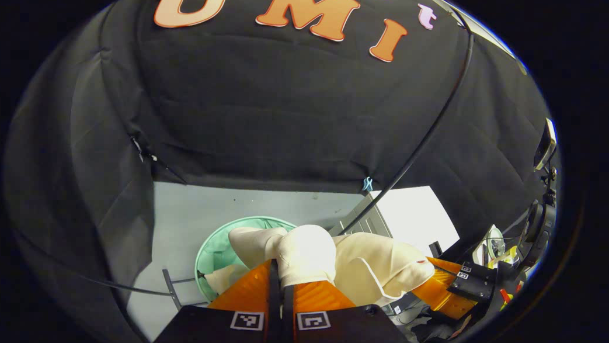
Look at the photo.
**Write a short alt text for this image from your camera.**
A robot's orange-fingered gripper holds cream-coloured fabric near a green basket, with black curtains behind.

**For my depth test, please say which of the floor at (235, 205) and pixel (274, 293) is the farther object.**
The floor at (235, 205)

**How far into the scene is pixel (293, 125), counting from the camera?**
91.7 cm

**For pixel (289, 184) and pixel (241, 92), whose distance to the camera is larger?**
Pixel (289, 184)

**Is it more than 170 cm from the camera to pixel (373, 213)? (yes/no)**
No

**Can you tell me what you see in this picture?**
A fisheye view shows orange gripper fingers holding cream-coloured cloth beside a round green container on a grey floor, with another orange-fingered gripper on the right, a white box-like object, and black drapes with cut-out letters on them.

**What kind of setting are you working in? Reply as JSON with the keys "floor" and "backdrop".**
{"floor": "plain grey", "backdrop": "black fabric with orange letters and a smaller purple shape attached"}

